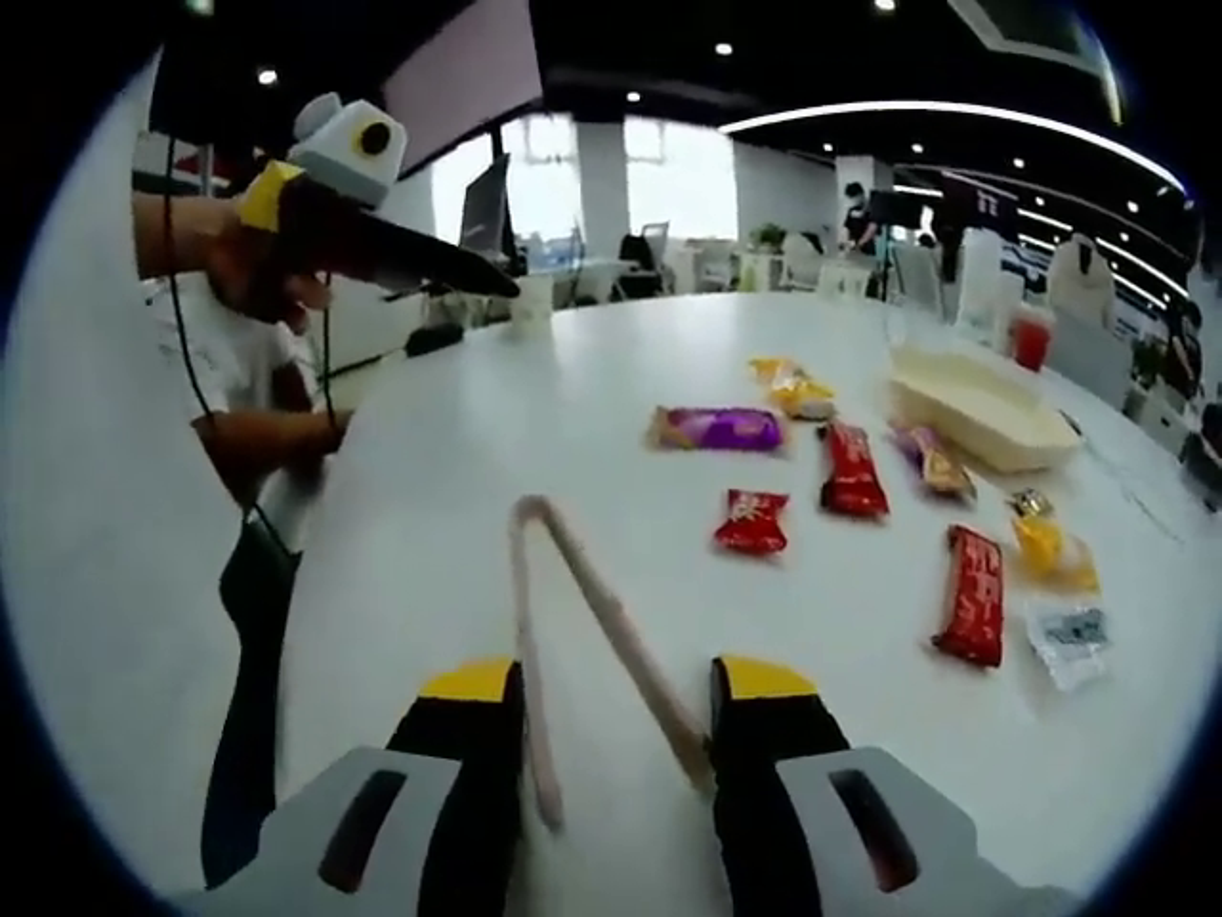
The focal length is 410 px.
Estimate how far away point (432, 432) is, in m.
0.29
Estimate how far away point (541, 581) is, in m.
0.16
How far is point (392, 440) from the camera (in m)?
0.29
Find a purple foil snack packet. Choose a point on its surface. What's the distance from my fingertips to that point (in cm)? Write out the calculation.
Where the fingertips would meet: pixel (652, 639), depth ≈ 12.8 cm
Purple foil snack packet: pixel (680, 428), depth ≈ 23.9 cm
Ahead = object depth − fingertip depth = 23.9 − 12.8 = 11.1 cm
Right of the fingertips ≈ 2.6 cm
Down from the fingertips ≈ -8.2 cm
Total distance = √(ahead² + right² + down²) = √(11.1² + 2.6² + (-8.2)²) = 14.0 cm
